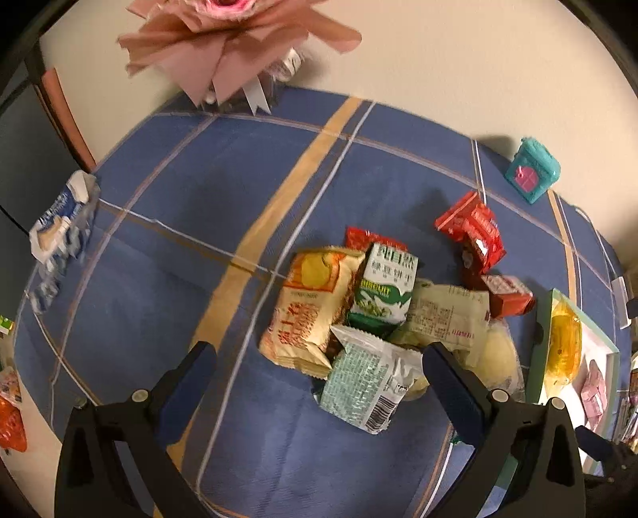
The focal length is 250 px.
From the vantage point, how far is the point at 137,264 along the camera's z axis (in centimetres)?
21.4

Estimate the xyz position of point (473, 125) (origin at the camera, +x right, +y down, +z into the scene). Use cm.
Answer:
(28.6, -27.1, 32.0)

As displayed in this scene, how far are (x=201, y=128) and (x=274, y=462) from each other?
447 millimetres

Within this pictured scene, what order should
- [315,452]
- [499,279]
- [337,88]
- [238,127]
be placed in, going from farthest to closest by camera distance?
[337,88] → [238,127] → [499,279] → [315,452]

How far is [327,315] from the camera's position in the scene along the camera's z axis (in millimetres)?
162

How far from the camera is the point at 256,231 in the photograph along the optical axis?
0.769 ft

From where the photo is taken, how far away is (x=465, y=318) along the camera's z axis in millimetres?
165

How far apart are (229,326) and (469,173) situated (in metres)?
0.369

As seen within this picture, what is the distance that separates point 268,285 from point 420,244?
155mm

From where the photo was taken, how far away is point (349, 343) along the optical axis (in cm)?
15.0

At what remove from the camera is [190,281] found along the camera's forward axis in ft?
0.688

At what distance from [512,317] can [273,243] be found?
0.882ft

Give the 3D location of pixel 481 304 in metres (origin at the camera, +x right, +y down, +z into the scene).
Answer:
(0.134, 0.025, 0.167)

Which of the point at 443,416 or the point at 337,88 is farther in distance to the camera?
the point at 337,88

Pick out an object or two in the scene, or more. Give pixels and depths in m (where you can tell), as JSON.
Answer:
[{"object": "green biscuit packet", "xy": [384, 290], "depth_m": 0.175}, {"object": "orange-and-cream packet", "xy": [311, 311], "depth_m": 0.161}, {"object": "blue-and-white packet", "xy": [60, 227]}, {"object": "pale green packet", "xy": [367, 386], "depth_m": 0.139}, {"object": "blue checked tablecloth", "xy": [167, 222], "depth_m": 0.237}, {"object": "pink paper bouquet", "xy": [235, 43]}]

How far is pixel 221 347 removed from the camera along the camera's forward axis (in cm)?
18.7

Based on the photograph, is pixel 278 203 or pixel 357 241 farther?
pixel 278 203

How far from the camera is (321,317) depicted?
0.524ft
